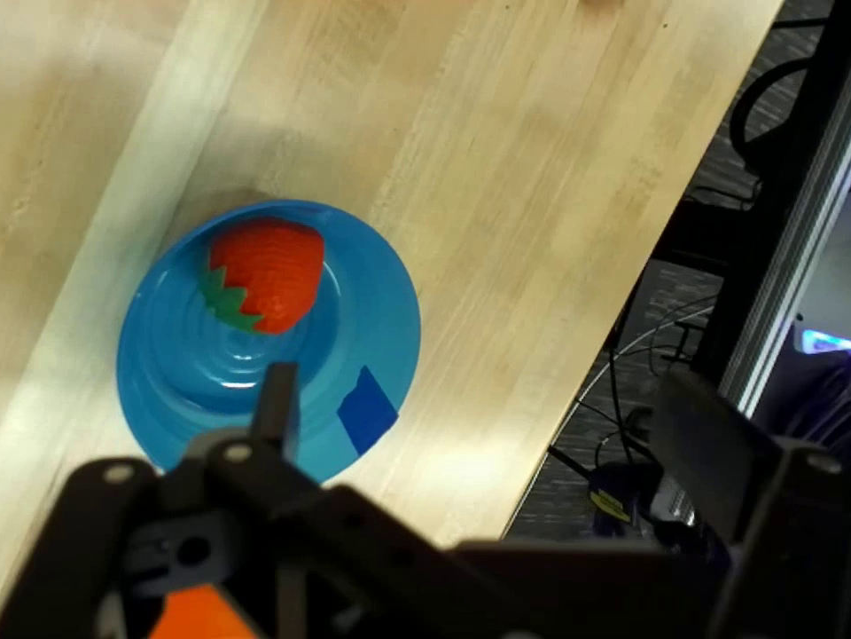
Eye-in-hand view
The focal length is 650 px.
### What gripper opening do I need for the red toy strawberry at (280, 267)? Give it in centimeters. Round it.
Around 4 centimeters across.

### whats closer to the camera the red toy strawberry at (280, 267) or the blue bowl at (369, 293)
I'd say the red toy strawberry.

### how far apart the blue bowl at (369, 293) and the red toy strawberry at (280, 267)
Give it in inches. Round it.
Close to 2 inches.

